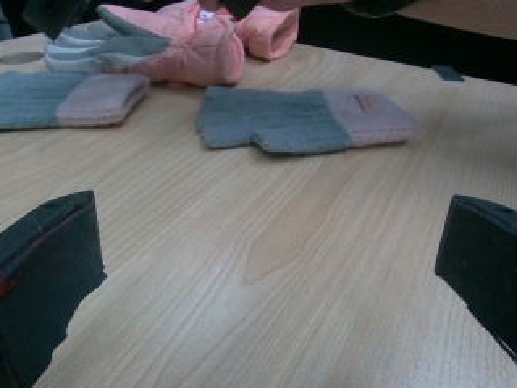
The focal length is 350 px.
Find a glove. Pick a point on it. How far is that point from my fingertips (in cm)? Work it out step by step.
Where the fingertips would meet: pixel (265, 217), depth ≈ 11.4 cm
Glove: pixel (311, 122), depth ≈ 26.2 cm
Ahead = object depth − fingertip depth = 26.2 − 11.4 = 14.8 cm
Right of the fingertips ≈ 4.6 cm
Down from the fingertips ≈ -6.1 cm
Straight-line distance = √(ahead² + right² + down²) = √(14.8² + 4.6² + (-6.1)²) = 16.7 cm
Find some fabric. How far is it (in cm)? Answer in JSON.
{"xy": [18, 101], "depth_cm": 28.7}
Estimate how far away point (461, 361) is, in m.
0.13
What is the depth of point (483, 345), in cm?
13.6
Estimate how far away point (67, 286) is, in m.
0.08
